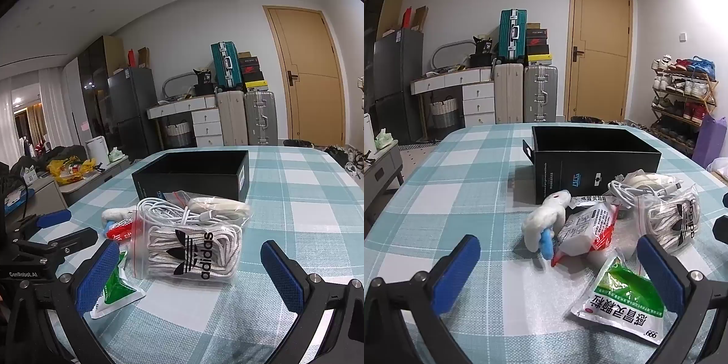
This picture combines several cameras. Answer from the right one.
What is the depth value of the white plush toy seen at 545,219? Give it in cm. Return JSON.

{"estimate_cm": 16.3}

depth of the open black box seen at 591,158
Give it in cm. Return JSON.

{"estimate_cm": 22.1}

If you measured straight from the white plush toy seen at 545,219 to the shoe rack seen at 682,95 with a ruler, what would you get? Give it in cm. Return JSON.

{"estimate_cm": 170.1}

Has the shoe rack seen at 682,95 got more than 50 cm of space between it and the camera? Return JSON.

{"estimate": true}

ok so the door seen at 600,52 and pixel 491,90, which one is further away from the camera in this shot
Return JSON.

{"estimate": "door seen at 600,52"}

